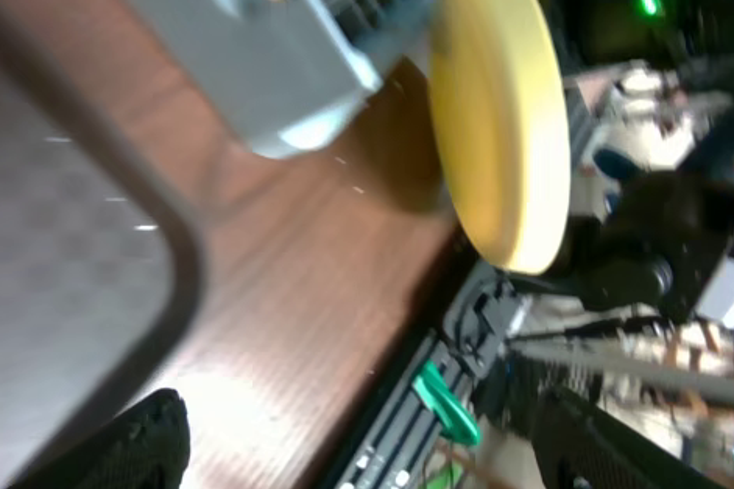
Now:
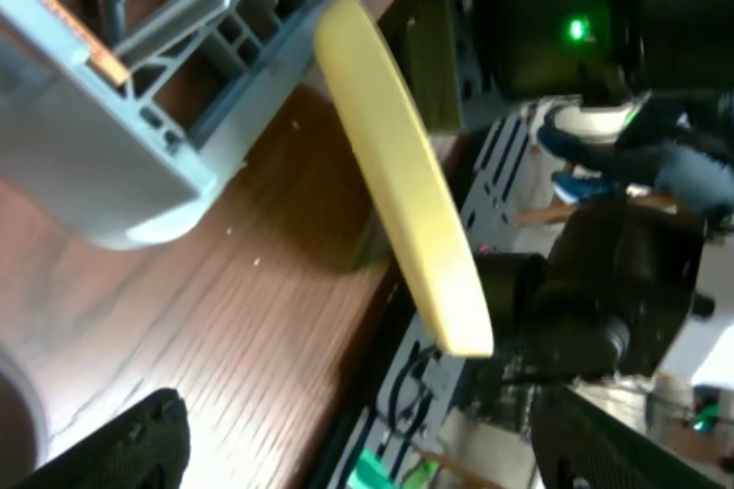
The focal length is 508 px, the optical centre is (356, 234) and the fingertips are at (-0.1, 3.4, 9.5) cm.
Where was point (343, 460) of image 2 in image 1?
[410, 369]
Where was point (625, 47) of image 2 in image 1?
[687, 15]
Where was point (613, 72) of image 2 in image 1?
[675, 37]
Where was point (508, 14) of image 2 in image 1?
out of view
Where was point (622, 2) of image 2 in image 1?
out of view
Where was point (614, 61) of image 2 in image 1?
[677, 27]
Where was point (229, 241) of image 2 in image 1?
[340, 170]
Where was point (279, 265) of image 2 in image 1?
[375, 198]
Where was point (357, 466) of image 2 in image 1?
[422, 373]
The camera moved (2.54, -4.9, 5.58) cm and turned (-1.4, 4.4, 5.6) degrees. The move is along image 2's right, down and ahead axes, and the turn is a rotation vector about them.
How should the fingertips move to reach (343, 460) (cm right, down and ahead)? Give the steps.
Match in image 1: (410, 369)
Lens distortion: small
Without the rotation = (410, 369) rotated by (1.4, -4.4, -5.6) degrees = (383, 351)
Shift in y = 351 - 460 = -109 px
Pixels from centre = 351 - 234 = 117 px
Depth = (focal length × move down - pixels from centre × move ahead) / shift = (508 × (-4.9) - 117 × 5.58) / (-109) = (-2489.2 - 652.86) / (-109) = -3142.06 / (-109) = 28.8 cm
Right of the camera = (x - centre x) × depth / focal length = (343 - 356) × 28.8 / 508 = -0.7 cm
Down from the camera = (y - centre y) × depth / focal length = (460 - 234) × 28.8 / 508 = 12.8 cm
From the fingertips = (right, down, depth) - fingertips = (-0.7, 12.8, 28.8) - (-0.1, 3.4, 9.5) = (-0.6, 9.4, 19.3) cm
Between the fingers? no
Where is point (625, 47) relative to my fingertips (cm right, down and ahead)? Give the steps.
Match in image 1: (687, 15)
Lens distortion: small
Without the rotation = (687, 15) rotated by (1.4, -4.4, -5.6) degrees = (615, -18)
Shift in y = -18 - 47 = -65 px
Pixels from centre = -18 - 234 = -252 px
Depth = (focal length × move down - pixels from centre × move ahead) / shift = (508 × (-4.9) - (-252) × 5.58) / (-65) = (-2489.2 - (-1406.16)) / (-65) = -1083.04 / (-65) = 16.7 cm
Right of the camera = (x - centre x) × depth / focal length = (625 - 356) × 16.7 / 508 = 8.8 cm
Down from the camera = (y - centre y) × depth / focal length = (47 - 234) × 16.7 / 508 = -6.1 cm
From the fingertips = (right, down, depth) - fingertips = (8.8, -6.1, 16.7) - (-0.1, 3.4, 9.5) = (8.9, -9.5, 7.2) cm
Between the fingers? no
